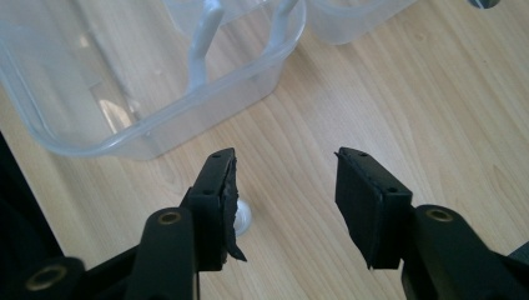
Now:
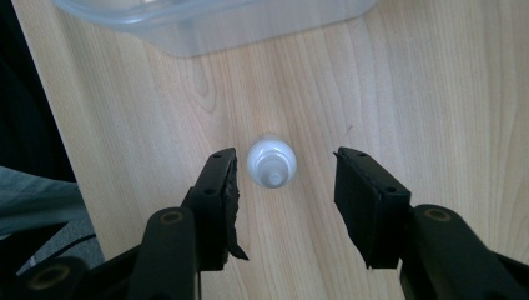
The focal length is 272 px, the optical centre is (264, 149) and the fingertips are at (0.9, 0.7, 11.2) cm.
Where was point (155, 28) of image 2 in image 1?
[125, 145]
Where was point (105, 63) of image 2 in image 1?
[91, 181]
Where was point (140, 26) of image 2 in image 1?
[114, 148]
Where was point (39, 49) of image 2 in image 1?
[38, 186]
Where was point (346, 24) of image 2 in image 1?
[262, 101]
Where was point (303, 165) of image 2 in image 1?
[266, 213]
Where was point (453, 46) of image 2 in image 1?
[344, 94]
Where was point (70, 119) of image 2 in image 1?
[68, 233]
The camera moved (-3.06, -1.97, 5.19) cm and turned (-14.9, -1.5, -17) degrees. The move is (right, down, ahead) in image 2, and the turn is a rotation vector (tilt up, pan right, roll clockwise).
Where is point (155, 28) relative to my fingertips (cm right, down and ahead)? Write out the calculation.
In image 1: (125, 145)
Lens distortion: small
Without the rotation = (125, 145) rotated by (14.9, 1.5, 17) degrees = (144, 32)
Disparity in x = 144 - 155 = -11 px
Pixels from centre = 144 - 264 = -120 px
Depth = (focal length * move right - pixels from centre * move ahead) / disparity = (272 * (-3.06) - (-120) * 5.19) / (-11) = (-832.32 - (-622.8)) / (-11) = -209.52 / (-11) = 19.0 cm
Right of the camera: about -7.7 cm
Down from the camera: about -8.6 cm
Offset = (right, down, depth) - fingertips = (-7.7, -8.6, 19.0) - (0.9, 0.7, 11.2) = (-8.6, -9.3, 7.8) cm
Between the fingers? no
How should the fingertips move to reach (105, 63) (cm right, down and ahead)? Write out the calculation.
In image 1: (91, 181)
Lens distortion: small
Without the rotation = (91, 181) rotated by (14.9, 1.5, 17) degrees = (105, 59)
Disparity in y = 59 - 63 = -4 px, too small to triangulate
Depth: about 20.0 cm
Right of the camera = (x - centre x) * depth / focal length = (105 - 264) * 20.0 / 272 = -11.7 cm
Down from the camera = (y - centre y) * depth / focal length = (63 - 149) * 20.0 / 272 = -6.3 cm
Offset = (right, down, depth) - fingertips = (-11.7, -6.3, 20.0) - (0.9, 0.7, 11.2) = (-12.6, -7.0, 8.8) cm
Between the fingers? no
